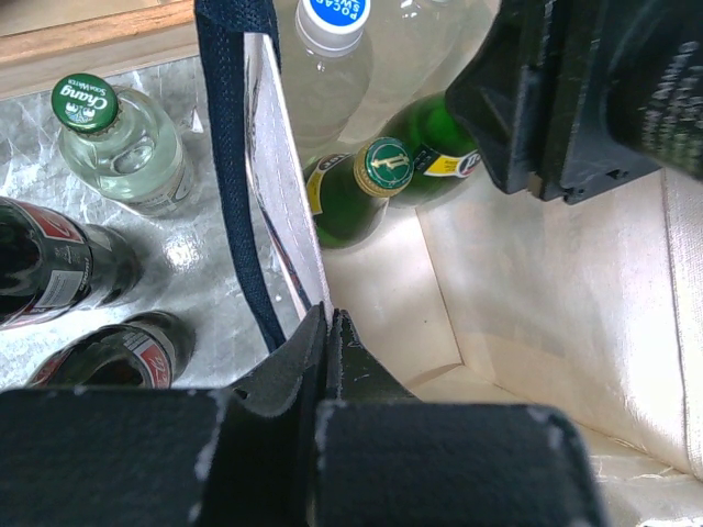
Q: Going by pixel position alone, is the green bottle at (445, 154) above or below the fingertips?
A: above
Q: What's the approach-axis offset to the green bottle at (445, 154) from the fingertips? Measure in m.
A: 0.135 m
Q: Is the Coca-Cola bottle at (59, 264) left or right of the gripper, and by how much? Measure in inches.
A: 5.0 in left
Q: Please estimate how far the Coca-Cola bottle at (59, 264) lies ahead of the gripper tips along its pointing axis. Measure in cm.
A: 4.1 cm
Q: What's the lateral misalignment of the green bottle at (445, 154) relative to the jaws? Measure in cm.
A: 6.1 cm right
